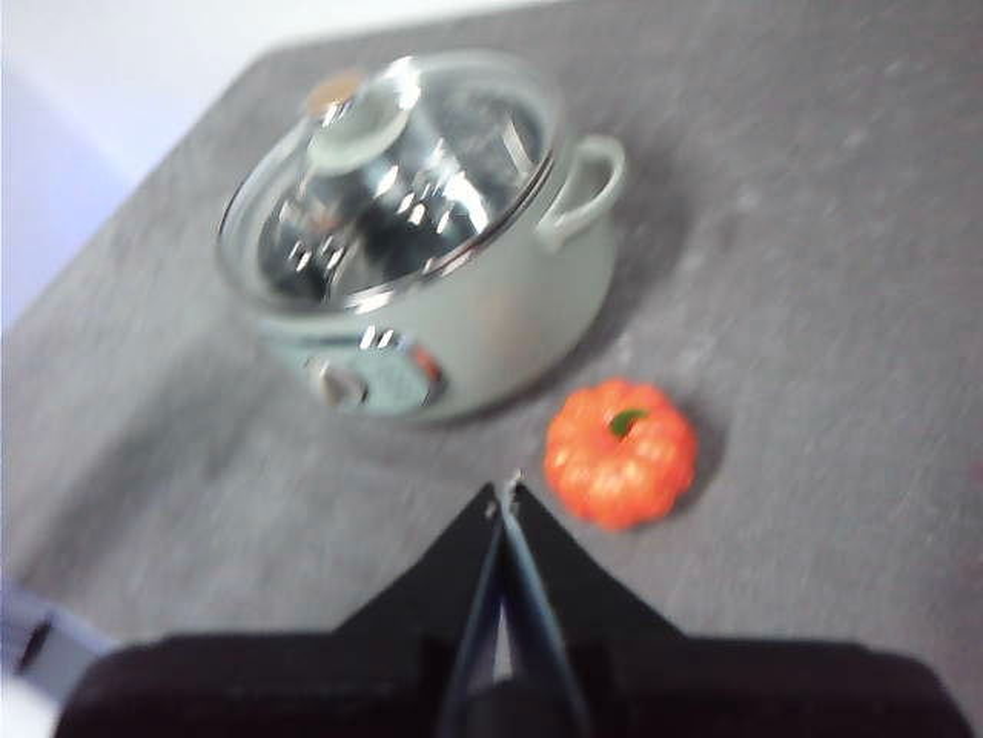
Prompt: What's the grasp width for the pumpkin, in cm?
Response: 7.8cm

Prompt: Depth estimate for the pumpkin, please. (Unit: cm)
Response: 35.7cm

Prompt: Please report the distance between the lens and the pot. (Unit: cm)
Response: 38.8cm

